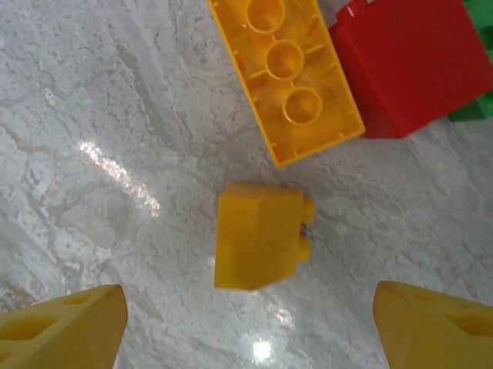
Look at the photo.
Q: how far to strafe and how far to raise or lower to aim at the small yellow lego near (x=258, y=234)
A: right: 0.2 cm, up: 1.6 cm
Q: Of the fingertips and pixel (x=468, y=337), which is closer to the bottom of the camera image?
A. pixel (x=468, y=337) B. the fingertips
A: A. pixel (x=468, y=337)
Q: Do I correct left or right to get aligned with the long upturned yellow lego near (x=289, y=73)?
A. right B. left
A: A. right
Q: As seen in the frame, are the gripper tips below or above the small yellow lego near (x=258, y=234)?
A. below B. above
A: A. below
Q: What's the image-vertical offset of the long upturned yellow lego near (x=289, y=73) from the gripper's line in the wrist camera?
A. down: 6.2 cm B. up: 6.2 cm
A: B. up: 6.2 cm
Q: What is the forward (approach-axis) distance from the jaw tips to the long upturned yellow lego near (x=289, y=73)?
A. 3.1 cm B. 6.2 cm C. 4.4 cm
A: C. 4.4 cm
